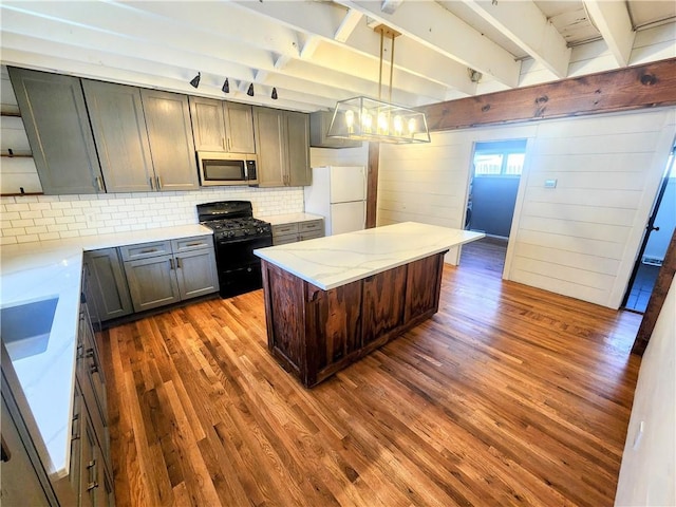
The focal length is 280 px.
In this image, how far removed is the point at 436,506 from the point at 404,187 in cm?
444

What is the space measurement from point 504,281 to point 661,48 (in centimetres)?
274

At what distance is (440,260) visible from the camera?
287 centimetres

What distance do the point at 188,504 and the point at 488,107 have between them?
4657 mm

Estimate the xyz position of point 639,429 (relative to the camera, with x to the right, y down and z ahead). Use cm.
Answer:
(149, 87, 137)

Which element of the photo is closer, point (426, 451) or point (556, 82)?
point (426, 451)

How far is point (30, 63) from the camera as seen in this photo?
2.19 m

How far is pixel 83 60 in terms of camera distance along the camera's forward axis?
217cm

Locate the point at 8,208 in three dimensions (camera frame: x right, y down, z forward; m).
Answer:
(-3.05, -0.42, 2.57)

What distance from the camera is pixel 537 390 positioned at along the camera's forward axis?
207 cm

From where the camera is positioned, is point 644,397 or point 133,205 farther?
point 133,205

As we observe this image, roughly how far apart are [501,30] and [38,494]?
9.71 ft

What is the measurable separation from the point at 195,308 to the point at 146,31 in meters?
2.60

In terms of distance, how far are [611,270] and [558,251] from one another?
0.53m

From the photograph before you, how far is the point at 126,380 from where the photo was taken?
2.13m

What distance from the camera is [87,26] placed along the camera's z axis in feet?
5.44

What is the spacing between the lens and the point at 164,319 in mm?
3023

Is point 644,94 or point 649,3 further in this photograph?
point 644,94

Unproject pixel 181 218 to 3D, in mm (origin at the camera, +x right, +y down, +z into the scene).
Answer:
(-2003, -452, 3533)

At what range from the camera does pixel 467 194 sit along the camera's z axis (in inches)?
167

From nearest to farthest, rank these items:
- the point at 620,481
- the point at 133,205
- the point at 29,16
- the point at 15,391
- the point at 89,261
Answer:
the point at 15,391
the point at 620,481
the point at 29,16
the point at 89,261
the point at 133,205

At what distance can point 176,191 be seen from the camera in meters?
3.43

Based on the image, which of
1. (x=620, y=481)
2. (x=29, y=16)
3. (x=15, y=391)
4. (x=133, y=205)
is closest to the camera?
(x=15, y=391)
